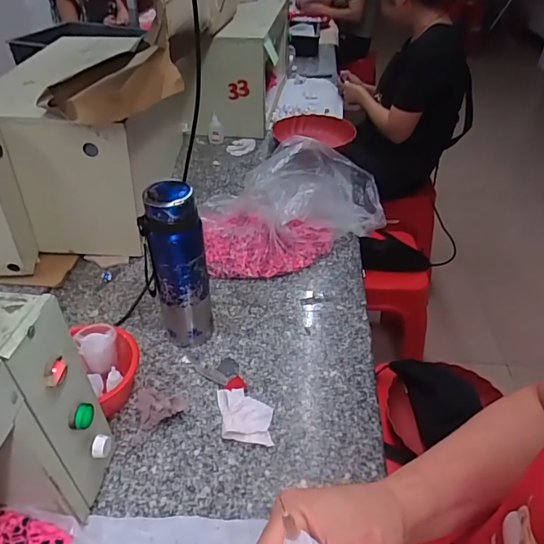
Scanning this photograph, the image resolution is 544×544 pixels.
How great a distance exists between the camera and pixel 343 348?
0.762m

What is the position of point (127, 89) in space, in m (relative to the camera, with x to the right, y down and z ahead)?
(-0.228, -0.287, 0.723)

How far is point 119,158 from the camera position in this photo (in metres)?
0.820

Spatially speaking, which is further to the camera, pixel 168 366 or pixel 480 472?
pixel 168 366

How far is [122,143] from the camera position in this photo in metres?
0.794

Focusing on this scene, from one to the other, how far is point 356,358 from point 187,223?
349 mm

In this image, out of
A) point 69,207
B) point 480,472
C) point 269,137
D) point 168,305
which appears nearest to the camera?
point 480,472

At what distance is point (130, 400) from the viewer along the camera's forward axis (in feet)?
2.247

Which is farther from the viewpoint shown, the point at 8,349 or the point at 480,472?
the point at 8,349

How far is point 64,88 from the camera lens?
32.27 inches

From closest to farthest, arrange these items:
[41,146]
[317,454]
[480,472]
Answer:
1. [480,472]
2. [317,454]
3. [41,146]

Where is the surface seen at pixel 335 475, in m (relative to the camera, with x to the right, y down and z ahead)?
(0.082, 0.265, 0.598)

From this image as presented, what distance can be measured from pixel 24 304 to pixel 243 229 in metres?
0.558

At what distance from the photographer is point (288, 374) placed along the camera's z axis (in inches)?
28.50

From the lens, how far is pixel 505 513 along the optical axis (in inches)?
10.69

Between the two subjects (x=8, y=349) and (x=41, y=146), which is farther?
(x=41, y=146)

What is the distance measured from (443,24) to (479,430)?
1.407 m

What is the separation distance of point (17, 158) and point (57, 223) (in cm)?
14.3

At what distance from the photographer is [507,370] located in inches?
66.58

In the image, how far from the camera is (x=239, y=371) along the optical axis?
725 mm

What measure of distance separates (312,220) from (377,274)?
398 mm

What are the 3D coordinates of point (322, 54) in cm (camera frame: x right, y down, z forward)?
(22.9, -99.4, 209.3)

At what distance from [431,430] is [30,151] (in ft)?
2.924
